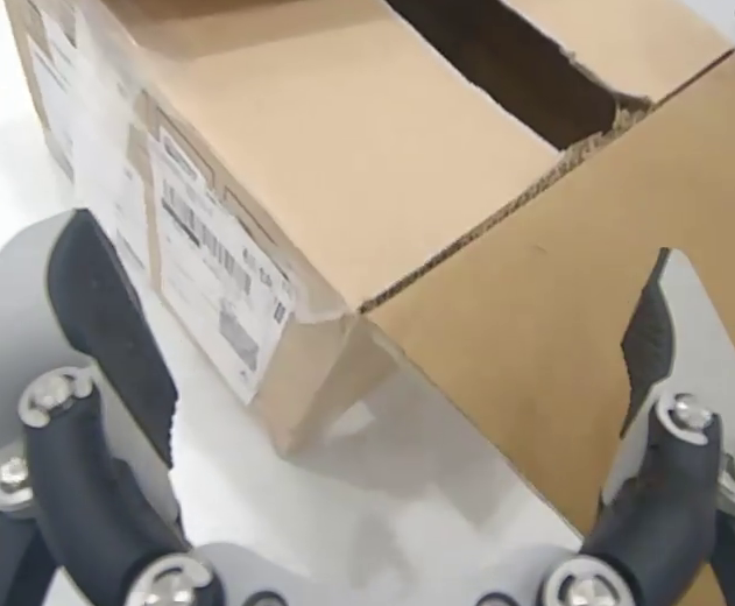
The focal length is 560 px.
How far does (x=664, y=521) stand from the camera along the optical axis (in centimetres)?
7.3

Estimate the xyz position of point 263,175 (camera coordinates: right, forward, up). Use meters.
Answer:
(-0.030, 0.160, 0.037)

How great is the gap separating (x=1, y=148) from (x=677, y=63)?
0.380 meters

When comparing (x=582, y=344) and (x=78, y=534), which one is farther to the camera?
(x=582, y=344)

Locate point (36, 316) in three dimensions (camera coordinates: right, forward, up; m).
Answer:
(-0.047, 0.079, -0.002)

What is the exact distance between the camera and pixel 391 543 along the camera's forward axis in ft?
0.925

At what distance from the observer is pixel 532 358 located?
152mm

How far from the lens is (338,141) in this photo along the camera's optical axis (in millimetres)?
171

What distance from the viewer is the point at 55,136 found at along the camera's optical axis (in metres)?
0.297

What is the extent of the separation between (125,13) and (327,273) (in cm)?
11.7

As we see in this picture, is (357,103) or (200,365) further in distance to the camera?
(200,365)

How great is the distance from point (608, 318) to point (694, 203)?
7.5cm

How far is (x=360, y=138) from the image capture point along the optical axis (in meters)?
0.174

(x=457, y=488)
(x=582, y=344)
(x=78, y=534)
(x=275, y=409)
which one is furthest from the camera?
(x=457, y=488)

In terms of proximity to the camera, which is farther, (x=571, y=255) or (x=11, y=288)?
(x=571, y=255)

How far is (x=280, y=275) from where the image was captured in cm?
17.0

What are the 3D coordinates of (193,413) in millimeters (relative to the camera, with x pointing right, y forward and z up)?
(-86, 286, -54)

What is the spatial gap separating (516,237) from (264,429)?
0.169 m

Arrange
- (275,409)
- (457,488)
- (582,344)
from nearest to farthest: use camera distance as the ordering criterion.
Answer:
1. (582,344)
2. (275,409)
3. (457,488)

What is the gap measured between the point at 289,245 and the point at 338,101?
0.059 metres

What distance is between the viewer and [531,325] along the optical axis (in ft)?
0.514

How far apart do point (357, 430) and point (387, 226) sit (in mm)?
167

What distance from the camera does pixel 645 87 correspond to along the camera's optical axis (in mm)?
242
